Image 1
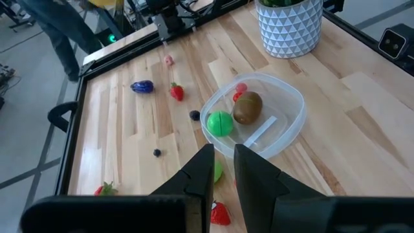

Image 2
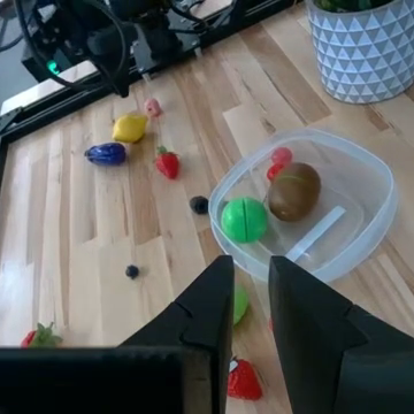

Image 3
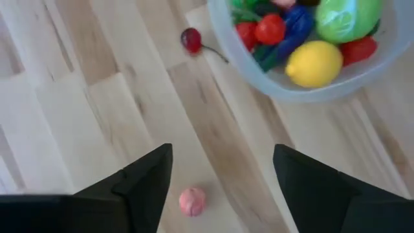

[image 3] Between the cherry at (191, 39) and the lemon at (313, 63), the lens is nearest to the lemon.
